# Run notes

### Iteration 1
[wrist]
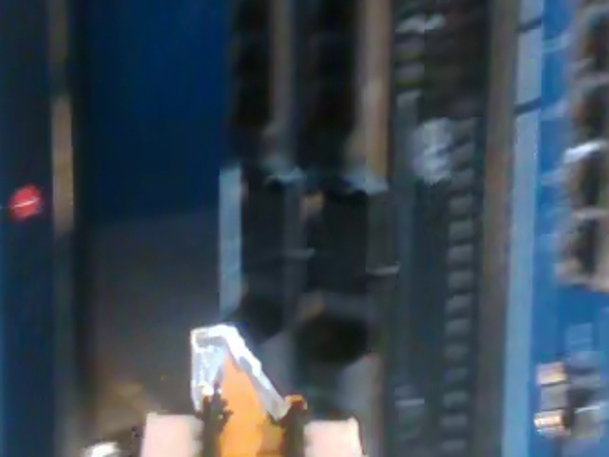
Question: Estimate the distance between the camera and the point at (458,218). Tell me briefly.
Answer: The point at (458,218) is at a depth of 24.1 centimetres.


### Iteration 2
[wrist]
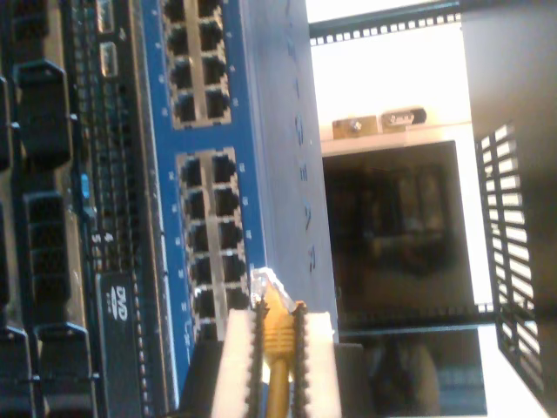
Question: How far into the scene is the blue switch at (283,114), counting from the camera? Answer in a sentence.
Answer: The blue switch at (283,114) appears at a camera distance of 28.1 centimetres.

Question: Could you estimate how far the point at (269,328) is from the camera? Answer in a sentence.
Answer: The point at (269,328) appears at a camera distance of 13.1 centimetres.


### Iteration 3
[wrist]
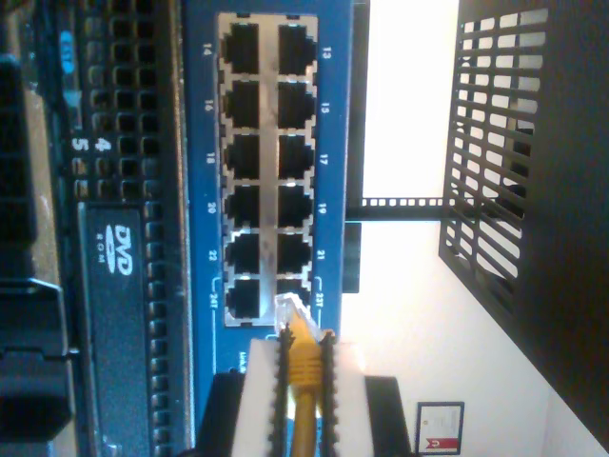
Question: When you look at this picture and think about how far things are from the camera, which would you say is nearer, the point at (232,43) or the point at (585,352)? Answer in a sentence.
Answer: In the comparison between the point at (232,43) and the point at (585,352), the closer to the camera is the point at (232,43).

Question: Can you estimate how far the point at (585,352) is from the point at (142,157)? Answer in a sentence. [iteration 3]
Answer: The point at (142,157) and the point at (585,352) are 28.1 centimetres apart.


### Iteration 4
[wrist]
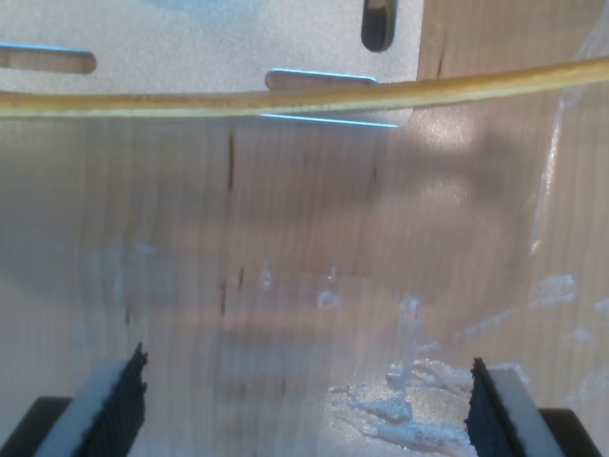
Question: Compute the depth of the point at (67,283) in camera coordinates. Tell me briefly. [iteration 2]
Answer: The depth at the point at (67,283) is 21.5 centimetres.

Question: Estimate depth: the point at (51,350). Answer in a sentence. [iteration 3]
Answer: Seen from the camera, the point at (51,350) lies at a depth of 15.6 centimetres.

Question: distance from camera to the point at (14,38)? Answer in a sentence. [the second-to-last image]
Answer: Along the camera's viewing axis, the point at (14,38) is 13.0 centimetres out.

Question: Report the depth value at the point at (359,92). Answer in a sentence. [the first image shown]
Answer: The point at (359,92) lies at roughly 25.0 centimetres from the camera.

